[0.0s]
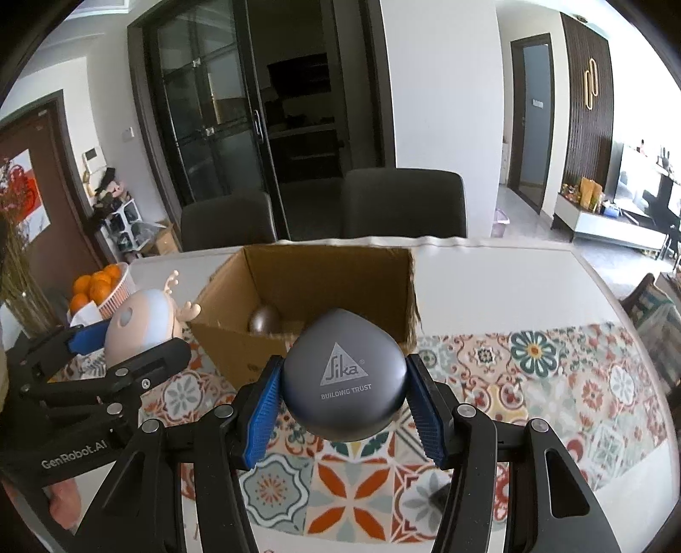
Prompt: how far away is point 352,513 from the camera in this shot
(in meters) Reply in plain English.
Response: Point 352,513 is at a depth of 0.21 m.

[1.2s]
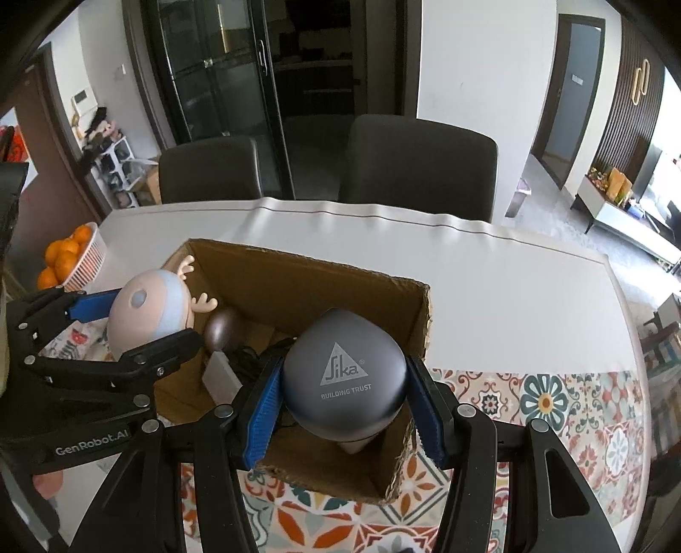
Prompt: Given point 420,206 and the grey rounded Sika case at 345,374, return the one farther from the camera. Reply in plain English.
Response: For point 420,206 versus the grey rounded Sika case at 345,374, the deeper object is point 420,206.

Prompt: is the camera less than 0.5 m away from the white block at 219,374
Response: yes

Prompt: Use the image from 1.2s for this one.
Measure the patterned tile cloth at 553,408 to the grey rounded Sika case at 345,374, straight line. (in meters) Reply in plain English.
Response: The estimated distance from the grey rounded Sika case at 345,374 to the patterned tile cloth at 553,408 is 0.34 m.

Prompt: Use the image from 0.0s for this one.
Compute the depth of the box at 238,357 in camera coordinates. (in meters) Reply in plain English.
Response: The box at 238,357 appears at a camera distance of 0.25 m.

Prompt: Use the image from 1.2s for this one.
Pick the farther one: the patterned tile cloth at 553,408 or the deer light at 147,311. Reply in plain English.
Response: Of the patterned tile cloth at 553,408 and the deer light at 147,311, the one sitting further away is the patterned tile cloth.

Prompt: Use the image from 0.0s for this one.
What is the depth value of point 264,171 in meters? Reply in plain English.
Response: Point 264,171 sits 1.41 m from the camera.

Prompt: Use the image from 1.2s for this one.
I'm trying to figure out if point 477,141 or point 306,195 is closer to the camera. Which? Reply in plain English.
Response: Depth-wise, of point 477,141 and point 306,195, the nearer is point 477,141.

